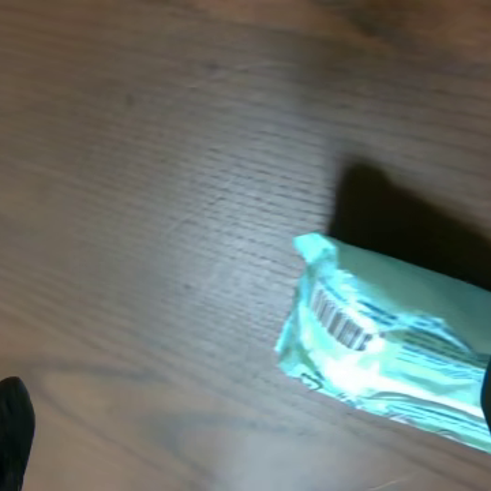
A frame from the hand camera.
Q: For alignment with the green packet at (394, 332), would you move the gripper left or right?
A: right
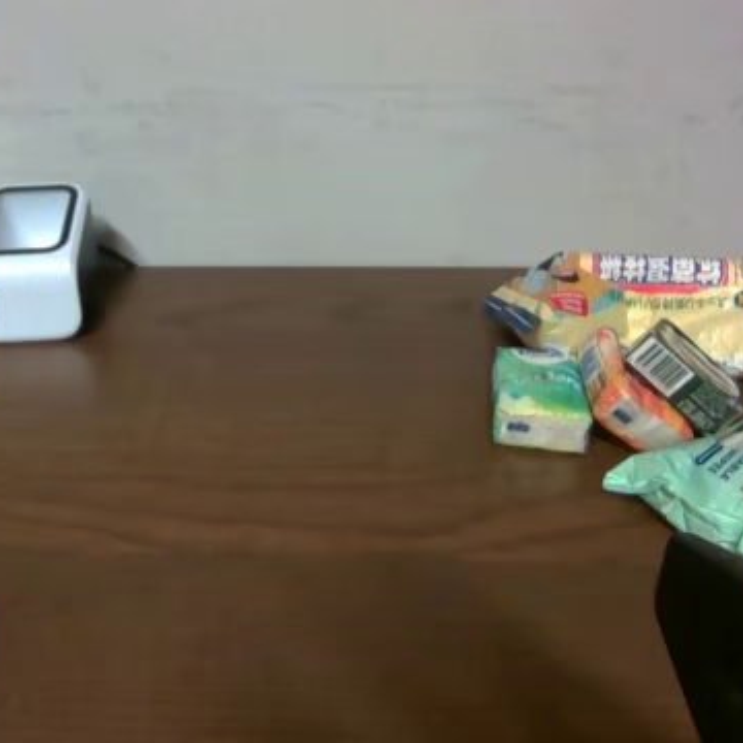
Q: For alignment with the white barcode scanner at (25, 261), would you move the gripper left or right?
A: left
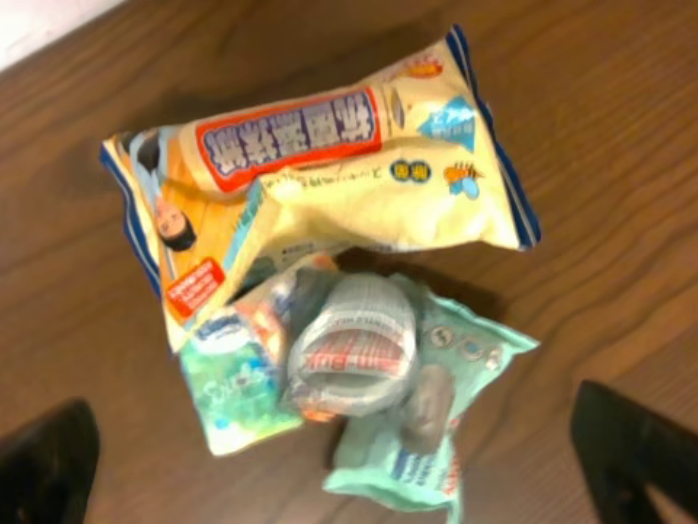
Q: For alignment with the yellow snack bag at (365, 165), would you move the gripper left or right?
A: right
